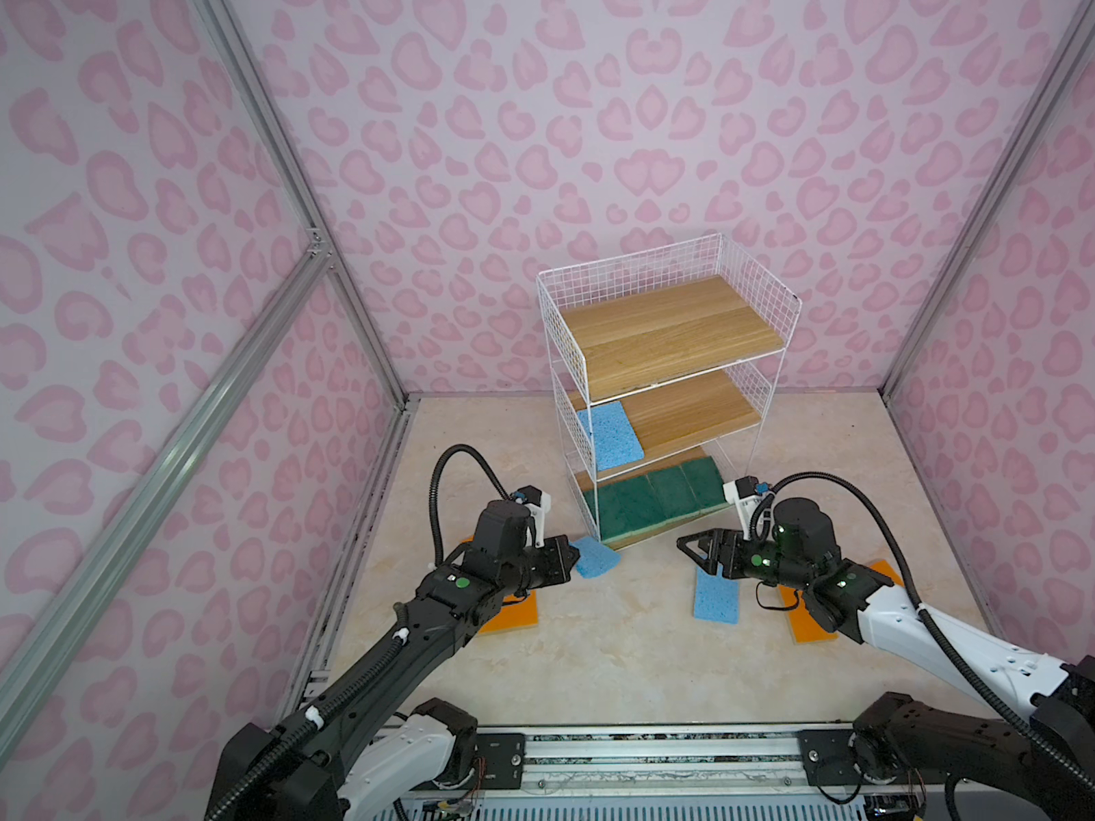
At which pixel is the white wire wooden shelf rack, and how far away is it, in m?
(657, 356), 0.700 m
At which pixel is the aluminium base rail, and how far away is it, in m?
(768, 760), 0.762 m
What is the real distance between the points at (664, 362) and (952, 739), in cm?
54.0
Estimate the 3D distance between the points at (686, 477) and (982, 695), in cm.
64.6
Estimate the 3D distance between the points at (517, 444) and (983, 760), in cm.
91.5
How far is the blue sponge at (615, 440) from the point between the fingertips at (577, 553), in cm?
19.2
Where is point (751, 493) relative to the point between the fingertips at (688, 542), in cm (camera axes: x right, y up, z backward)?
8.2, 8.4, 6.5
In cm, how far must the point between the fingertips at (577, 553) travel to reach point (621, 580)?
15.3
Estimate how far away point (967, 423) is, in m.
1.01
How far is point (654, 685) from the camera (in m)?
0.82
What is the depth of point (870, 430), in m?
1.17
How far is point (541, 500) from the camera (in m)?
0.77
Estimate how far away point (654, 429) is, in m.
0.83
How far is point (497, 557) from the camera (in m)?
0.62
